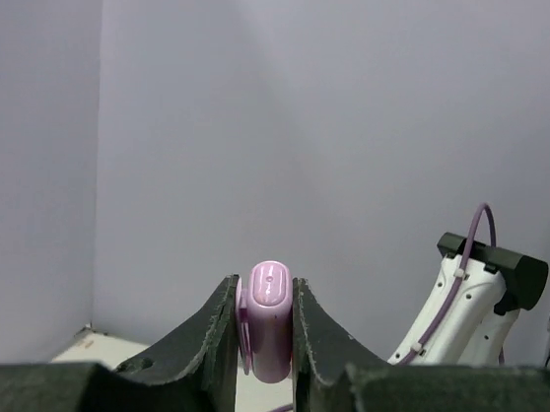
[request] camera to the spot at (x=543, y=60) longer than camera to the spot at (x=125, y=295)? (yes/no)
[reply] No
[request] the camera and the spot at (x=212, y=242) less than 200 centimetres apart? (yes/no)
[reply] Yes
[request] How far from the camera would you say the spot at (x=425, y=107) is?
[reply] 73.0 centimetres
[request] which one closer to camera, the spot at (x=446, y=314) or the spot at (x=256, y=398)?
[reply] The spot at (x=446, y=314)
